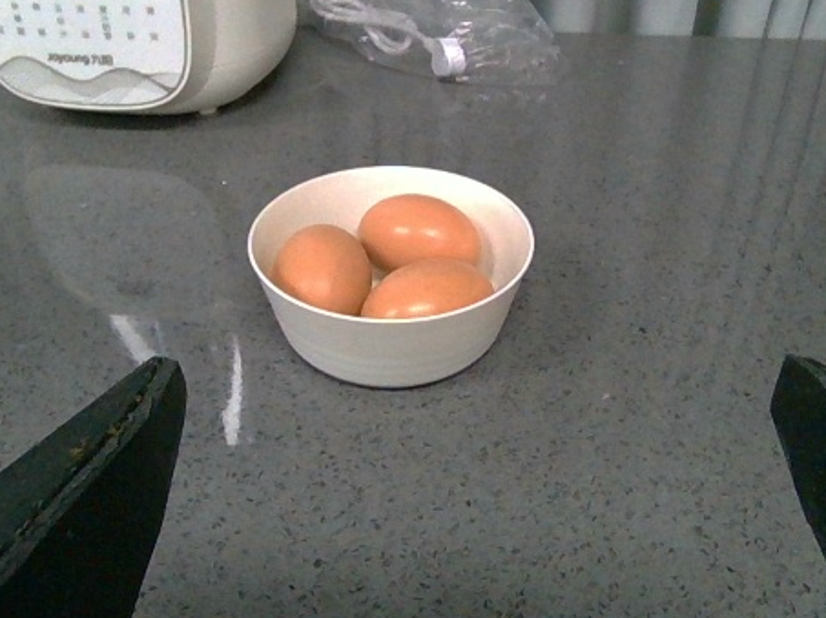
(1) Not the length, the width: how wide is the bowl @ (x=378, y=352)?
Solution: 10.8 cm
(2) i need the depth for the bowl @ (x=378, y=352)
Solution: 26.8 cm
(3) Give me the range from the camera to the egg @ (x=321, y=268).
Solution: 29.4 cm
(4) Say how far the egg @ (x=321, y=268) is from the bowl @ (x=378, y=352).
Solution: 4.5 cm
